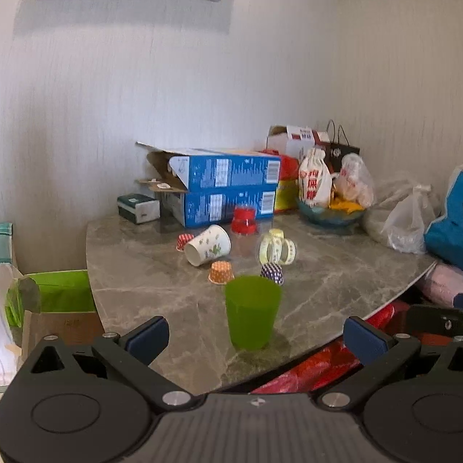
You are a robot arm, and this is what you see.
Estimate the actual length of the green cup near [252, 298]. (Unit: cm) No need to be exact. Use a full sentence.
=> The true length of the green cup near [252, 298], not its pixel size, is 10cm.
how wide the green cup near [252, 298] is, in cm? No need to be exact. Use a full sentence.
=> In reality, the green cup near [252, 298] is 6cm wide.
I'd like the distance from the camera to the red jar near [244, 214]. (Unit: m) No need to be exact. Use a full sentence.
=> The range from the camera to the red jar near [244, 214] is 0.68m.
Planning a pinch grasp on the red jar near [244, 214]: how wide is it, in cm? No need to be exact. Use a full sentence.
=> Measured across, the red jar near [244, 214] comes to 6cm.
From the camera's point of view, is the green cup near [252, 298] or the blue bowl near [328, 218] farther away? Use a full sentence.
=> Comparing the blue bowl near [328, 218] with the green cup near [252, 298], the object at greater depth is the blue bowl.
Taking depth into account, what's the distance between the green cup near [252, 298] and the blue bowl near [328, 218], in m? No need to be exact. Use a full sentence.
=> The green cup near [252, 298] and the blue bowl near [328, 218] are 0.51m apart.
